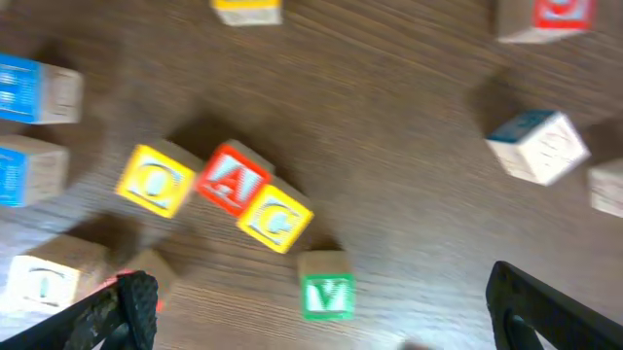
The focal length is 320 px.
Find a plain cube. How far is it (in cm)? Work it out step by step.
Pixel: (537, 146)
Endpoints: (518, 116), (558, 177)
Span in pixels = √((558 - 518)² + (177 - 116)²) = 73 px
Real span ≈ 4.3 cm
Distance = focal length × real span / span in pixels = 320 × 4.3 / 73 = 18.8 cm
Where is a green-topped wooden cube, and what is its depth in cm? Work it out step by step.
Pixel: (325, 271)
Endpoints: (326, 251), (326, 320)
Span in pixels = 320 - 251 = 69 px
Real span ≈ 4.1 cm
Distance = focal length × real span / span in pixels = 320 × 4.1 / 69 = 19.0 cm
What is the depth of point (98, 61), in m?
0.181
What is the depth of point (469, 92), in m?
0.197
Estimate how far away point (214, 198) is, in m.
0.169
